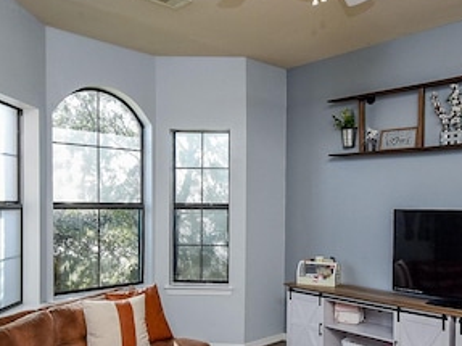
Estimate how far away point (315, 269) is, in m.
4.398
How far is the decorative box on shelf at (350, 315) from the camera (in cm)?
404.7
